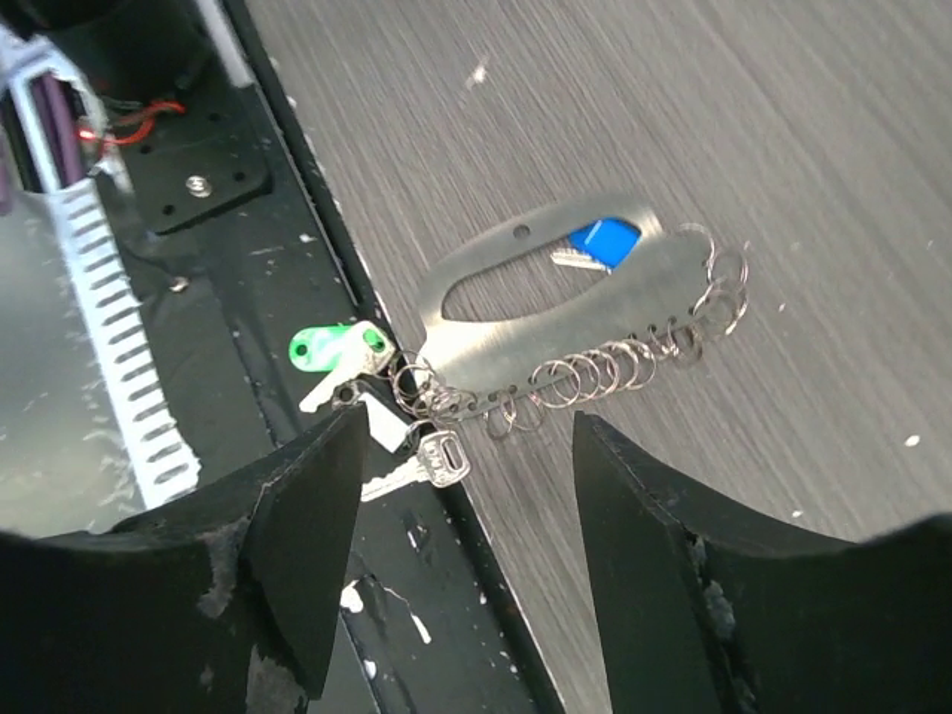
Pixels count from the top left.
(1) If the bare silver key seen at (x=441, y=461) were pushed sideways until it fit snugly against the blue key seen at (x=610, y=238), which way would it travel in the photo, left or right?
Solution: Right.
(2) If this photo were rotated a quarter turn counterclockwise, would the blue key seen at (x=610, y=238) end up below or above the bare silver key seen at (x=441, y=461)?
Solution: Above.
